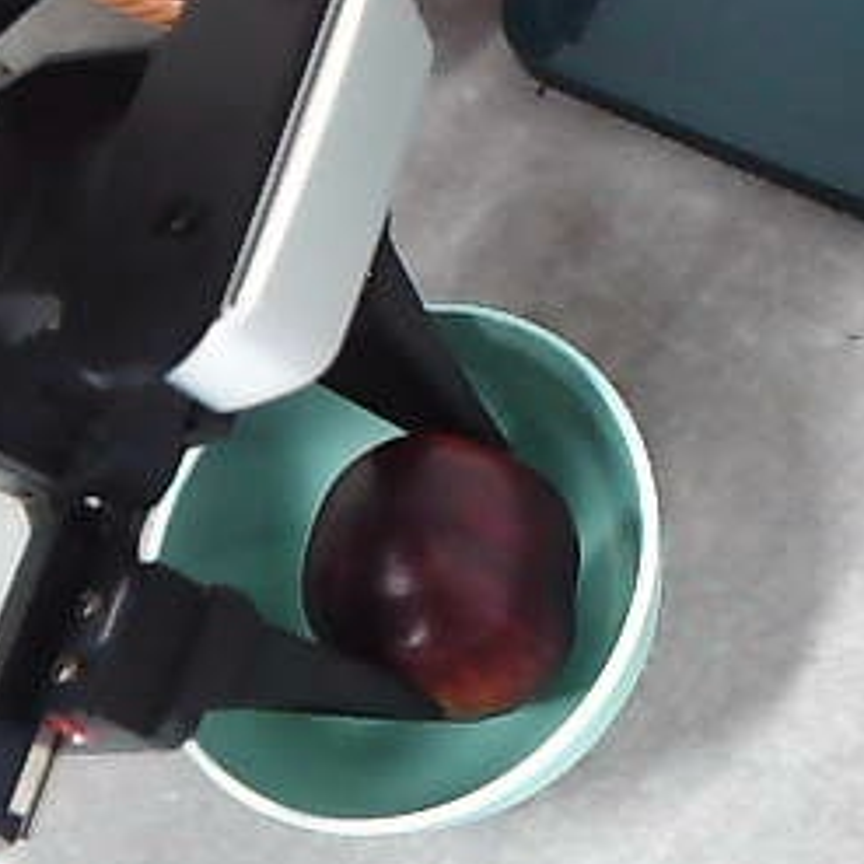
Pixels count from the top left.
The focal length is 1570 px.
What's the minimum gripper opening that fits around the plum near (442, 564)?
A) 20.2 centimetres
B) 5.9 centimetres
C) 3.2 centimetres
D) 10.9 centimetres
B
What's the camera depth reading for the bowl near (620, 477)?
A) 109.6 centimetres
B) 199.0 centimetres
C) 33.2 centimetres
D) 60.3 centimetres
C
